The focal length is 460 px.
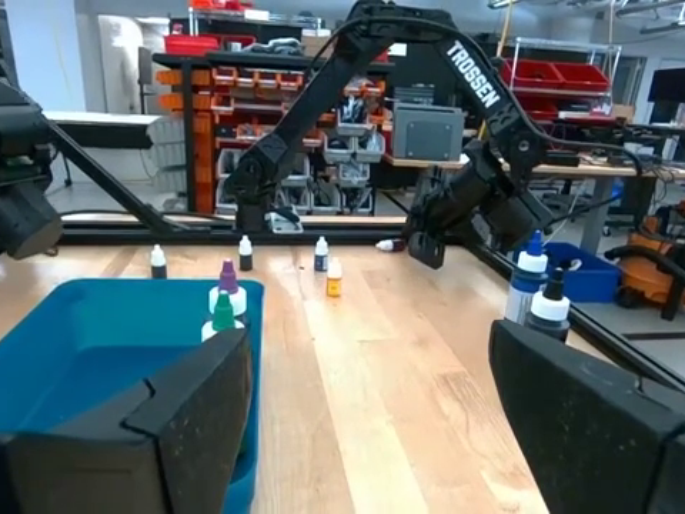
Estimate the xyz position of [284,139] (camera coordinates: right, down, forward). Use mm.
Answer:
(-88, -178, 698)

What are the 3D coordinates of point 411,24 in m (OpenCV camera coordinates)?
(0.087, -0.292, 0.582)

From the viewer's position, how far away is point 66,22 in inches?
150.73

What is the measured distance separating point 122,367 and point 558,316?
37.7 cm

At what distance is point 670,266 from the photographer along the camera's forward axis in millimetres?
2549

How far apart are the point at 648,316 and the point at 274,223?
268.7cm

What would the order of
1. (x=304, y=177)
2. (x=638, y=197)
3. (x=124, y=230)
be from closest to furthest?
1. (x=124, y=230)
2. (x=304, y=177)
3. (x=638, y=197)

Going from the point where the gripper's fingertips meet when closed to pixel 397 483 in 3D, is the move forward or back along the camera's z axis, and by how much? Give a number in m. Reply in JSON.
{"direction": "forward", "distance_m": 0.198}

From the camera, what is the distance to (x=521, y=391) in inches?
3.60

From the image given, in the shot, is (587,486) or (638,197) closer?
(587,486)

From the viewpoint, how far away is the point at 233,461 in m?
0.09

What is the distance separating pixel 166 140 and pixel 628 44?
4374 millimetres

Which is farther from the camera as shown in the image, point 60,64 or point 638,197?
point 60,64

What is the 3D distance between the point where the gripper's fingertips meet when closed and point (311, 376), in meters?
0.32

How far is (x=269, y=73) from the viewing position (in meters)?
2.24

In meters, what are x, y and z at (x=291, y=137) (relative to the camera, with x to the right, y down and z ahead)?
(-0.077, -0.180, 0.696)

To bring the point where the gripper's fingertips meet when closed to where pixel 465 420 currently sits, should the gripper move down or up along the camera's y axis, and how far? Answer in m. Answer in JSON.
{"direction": "down", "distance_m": 0.113}

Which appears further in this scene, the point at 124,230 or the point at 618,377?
the point at 124,230

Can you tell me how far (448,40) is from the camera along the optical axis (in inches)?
23.04

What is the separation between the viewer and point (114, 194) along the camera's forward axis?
68.6cm

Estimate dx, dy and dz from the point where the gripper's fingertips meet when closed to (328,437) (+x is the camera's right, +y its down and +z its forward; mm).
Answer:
(-17, 116, 235)

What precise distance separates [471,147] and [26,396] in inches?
21.99

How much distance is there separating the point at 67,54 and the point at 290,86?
2889 millimetres

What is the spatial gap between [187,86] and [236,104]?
0.42m

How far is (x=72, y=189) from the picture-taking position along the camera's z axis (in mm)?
3281

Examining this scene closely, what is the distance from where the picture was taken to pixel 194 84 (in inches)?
97.31

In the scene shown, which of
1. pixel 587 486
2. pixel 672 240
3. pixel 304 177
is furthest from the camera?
pixel 672 240
